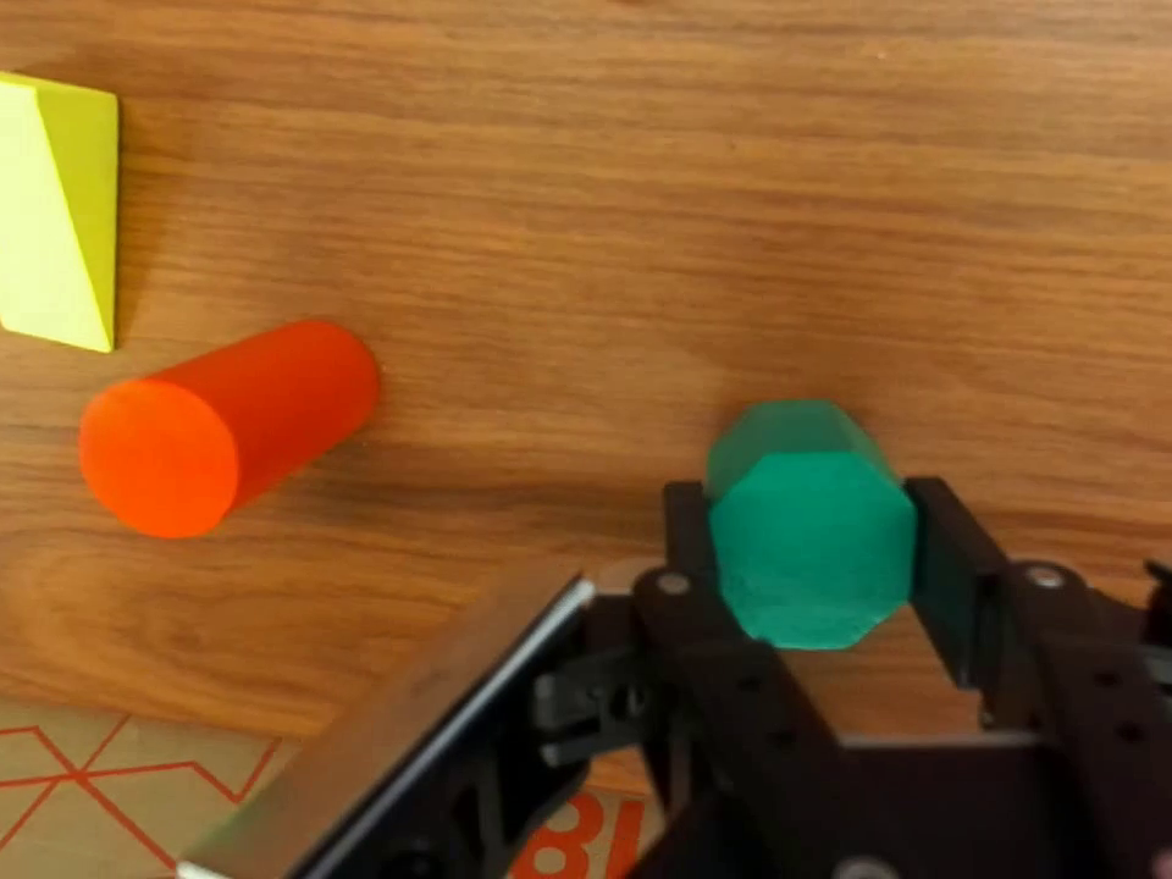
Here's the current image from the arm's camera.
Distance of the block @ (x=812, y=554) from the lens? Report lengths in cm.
The depth is 16.2 cm.
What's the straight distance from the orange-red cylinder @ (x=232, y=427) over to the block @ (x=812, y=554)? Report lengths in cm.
10.8 cm
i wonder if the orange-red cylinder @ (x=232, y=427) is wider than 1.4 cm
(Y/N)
Y
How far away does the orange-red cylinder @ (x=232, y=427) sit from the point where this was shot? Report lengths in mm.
The camera is 164 mm from the orange-red cylinder @ (x=232, y=427).
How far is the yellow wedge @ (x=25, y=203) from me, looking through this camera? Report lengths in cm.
About 20.3 cm.
